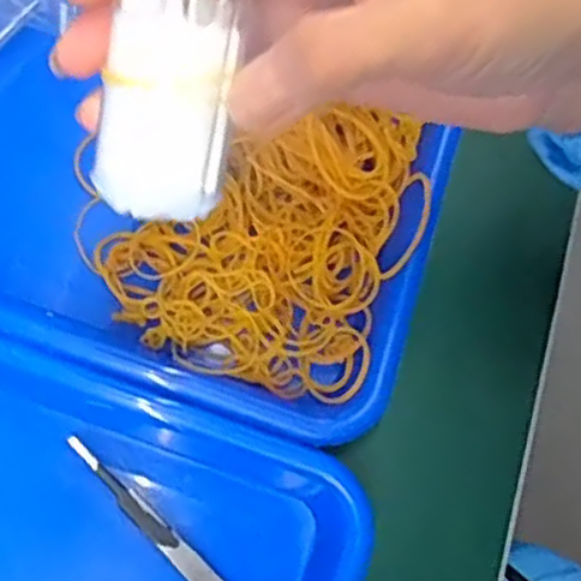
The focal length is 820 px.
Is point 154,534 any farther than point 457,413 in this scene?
No

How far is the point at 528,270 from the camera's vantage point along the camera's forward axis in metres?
0.415

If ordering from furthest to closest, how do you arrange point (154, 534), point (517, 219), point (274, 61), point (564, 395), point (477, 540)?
point (564, 395) → point (517, 219) → point (477, 540) → point (154, 534) → point (274, 61)

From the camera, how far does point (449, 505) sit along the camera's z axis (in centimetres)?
37.8

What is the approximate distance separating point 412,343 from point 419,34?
22.0cm

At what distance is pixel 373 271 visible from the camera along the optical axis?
37.4cm

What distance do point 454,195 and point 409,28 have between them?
22.4 cm

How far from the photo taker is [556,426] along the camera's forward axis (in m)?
1.270

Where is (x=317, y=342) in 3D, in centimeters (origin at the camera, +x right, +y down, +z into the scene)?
(1.2, 2.3, 37.2)

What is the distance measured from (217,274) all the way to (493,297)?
0.142 metres

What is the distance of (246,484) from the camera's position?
0.352 meters

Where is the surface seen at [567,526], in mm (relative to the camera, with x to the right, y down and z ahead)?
(392, 335, 1234)

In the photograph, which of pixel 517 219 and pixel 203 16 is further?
pixel 517 219

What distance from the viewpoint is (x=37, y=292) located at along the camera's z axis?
36.0cm

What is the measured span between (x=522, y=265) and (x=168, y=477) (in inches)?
7.91

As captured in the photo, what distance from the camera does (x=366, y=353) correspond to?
0.361 meters

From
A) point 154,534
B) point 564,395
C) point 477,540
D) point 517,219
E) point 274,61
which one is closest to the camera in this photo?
point 274,61

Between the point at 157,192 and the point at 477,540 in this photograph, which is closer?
the point at 157,192

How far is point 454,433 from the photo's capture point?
38.7 cm

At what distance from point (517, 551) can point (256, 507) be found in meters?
0.258

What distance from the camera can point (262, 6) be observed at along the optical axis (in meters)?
0.253

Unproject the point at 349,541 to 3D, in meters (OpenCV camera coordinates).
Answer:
(0.023, 0.101, 0.340)

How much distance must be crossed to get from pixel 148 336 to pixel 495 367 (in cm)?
16.6
